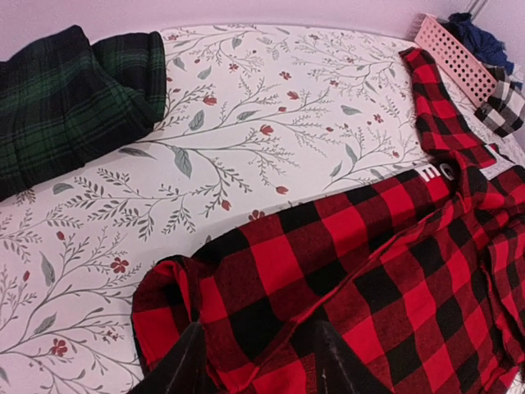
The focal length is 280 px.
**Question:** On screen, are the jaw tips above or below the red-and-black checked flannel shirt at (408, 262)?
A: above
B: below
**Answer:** B

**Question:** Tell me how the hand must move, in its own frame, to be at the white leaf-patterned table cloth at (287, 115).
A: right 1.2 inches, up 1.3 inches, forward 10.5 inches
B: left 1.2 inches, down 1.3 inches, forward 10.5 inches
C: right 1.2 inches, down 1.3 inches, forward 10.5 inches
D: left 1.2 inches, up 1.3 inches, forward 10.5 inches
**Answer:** A

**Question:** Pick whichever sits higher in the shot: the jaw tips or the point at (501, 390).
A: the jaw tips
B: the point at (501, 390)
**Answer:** A

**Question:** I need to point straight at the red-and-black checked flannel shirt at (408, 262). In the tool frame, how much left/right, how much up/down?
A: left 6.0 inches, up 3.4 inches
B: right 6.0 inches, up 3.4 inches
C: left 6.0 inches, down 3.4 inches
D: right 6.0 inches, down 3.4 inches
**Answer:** D

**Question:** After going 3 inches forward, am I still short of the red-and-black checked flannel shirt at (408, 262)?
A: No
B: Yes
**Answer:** B

